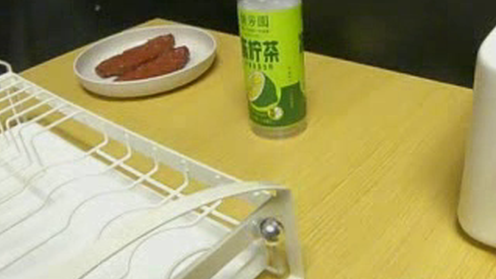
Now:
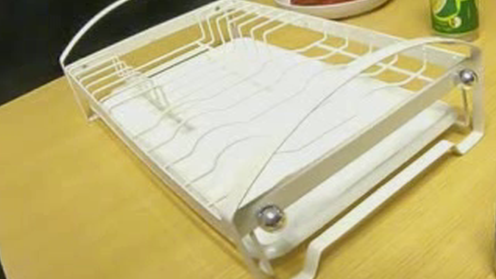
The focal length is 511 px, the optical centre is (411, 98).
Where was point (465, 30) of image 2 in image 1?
[288, 122]
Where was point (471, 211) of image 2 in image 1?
out of view
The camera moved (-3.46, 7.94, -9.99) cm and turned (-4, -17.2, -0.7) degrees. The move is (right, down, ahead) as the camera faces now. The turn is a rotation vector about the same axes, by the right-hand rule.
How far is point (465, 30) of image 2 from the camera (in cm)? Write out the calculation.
Same point in image 1: (288, 122)
Lens distortion: too large to triangulate
Depth ≈ 59.3 cm
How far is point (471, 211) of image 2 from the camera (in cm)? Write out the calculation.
Same point in image 1: out of view, so can't triangulate
Depth ≈ 34.1 cm
